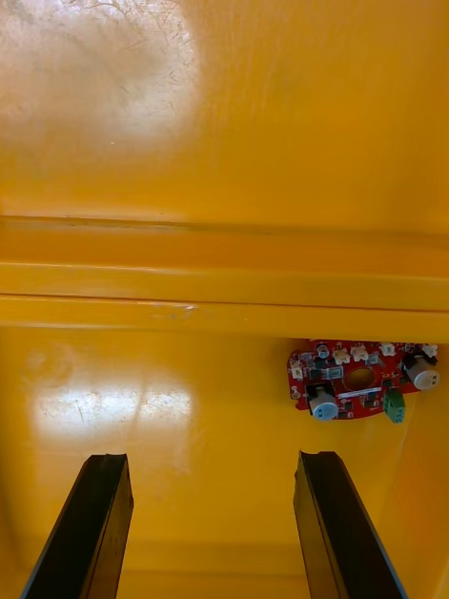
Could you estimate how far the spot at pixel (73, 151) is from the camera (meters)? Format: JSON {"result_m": 0.194}
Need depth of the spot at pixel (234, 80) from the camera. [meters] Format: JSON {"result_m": 0.183}
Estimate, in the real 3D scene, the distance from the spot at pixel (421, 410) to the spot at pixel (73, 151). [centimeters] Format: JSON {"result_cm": 26.8}
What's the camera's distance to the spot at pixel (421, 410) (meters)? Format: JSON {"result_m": 0.254}
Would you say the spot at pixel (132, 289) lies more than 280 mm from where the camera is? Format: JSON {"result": false}
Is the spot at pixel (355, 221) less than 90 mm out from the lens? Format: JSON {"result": false}
